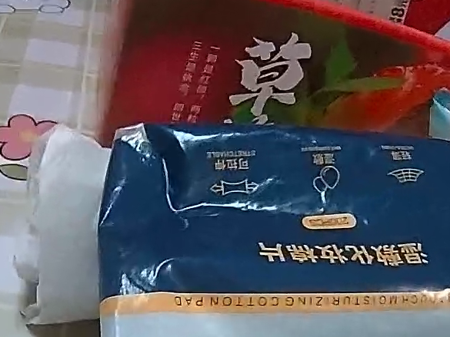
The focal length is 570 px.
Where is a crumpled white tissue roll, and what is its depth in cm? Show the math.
Pixel: (67, 233)
Endpoints: (54, 324), (68, 127)
Size in pixels = √((68 − 54)² + (324 − 127)²) = 197 px
True size ≈ 6.9 cm
Distance from the camera = focal length × true size / size in pixels = 570 × 6.9 / 197 = 20.0 cm
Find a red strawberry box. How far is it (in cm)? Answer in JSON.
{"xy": [205, 57], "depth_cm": 21.2}
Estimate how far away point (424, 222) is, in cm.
16.6
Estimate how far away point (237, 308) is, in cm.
14.1
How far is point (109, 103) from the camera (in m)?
0.229
